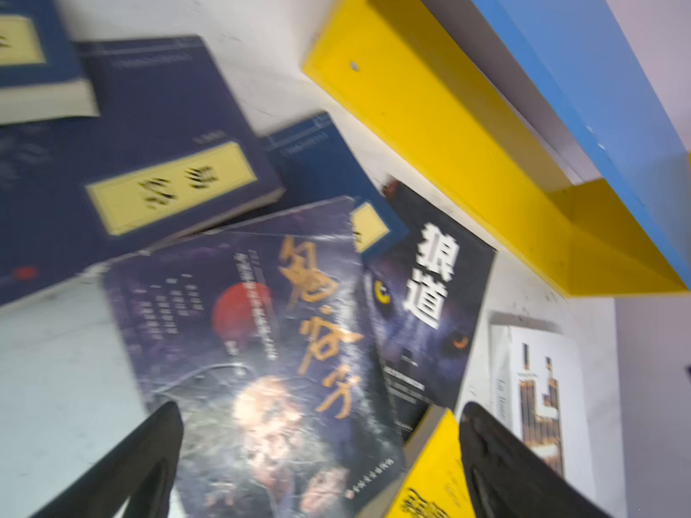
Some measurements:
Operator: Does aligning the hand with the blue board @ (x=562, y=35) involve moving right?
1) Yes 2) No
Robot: 1
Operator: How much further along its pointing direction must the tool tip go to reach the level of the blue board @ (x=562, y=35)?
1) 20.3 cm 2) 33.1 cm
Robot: 1
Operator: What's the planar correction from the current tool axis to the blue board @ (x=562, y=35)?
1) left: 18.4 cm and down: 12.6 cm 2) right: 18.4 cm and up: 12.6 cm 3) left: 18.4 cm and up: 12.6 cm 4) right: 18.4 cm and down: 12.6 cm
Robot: 2
